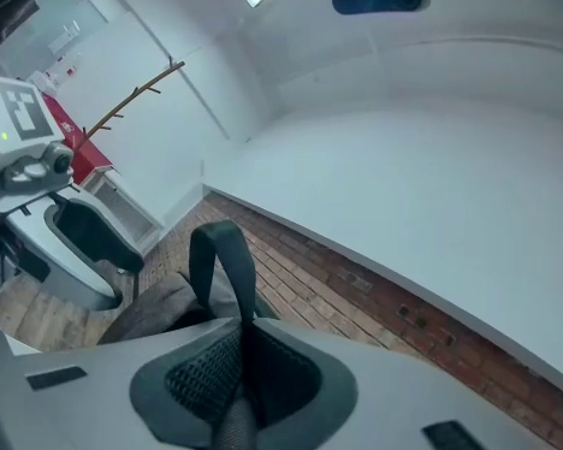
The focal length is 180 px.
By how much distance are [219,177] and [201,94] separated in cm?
111.5

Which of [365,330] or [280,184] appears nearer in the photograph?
[365,330]

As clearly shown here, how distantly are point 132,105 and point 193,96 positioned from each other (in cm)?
71.7

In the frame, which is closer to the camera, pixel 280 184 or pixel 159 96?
pixel 280 184

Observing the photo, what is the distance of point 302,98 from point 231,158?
1.280 meters

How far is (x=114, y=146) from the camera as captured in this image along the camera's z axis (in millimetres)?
1480

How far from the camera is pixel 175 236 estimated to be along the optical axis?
1801 millimetres

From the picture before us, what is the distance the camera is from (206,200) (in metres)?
2.064

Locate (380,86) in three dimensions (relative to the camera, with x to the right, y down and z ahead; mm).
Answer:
(998, -1333, 1477)

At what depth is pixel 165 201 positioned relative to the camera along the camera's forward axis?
2.035m

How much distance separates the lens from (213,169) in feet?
7.479

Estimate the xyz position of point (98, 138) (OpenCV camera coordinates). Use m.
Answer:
(-1.991, -1.015, 1.333)

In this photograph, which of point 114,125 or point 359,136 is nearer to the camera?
point 359,136

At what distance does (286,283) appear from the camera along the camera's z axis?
2.812 feet

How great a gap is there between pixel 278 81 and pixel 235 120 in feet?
2.996

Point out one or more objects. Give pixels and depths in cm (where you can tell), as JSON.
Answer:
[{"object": "narrower dark strap", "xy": [231, 412]}, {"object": "thin branched wooden stand", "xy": [130, 99], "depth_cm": 75.2}]

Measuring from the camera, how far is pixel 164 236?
196.6 cm

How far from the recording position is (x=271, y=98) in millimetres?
2351
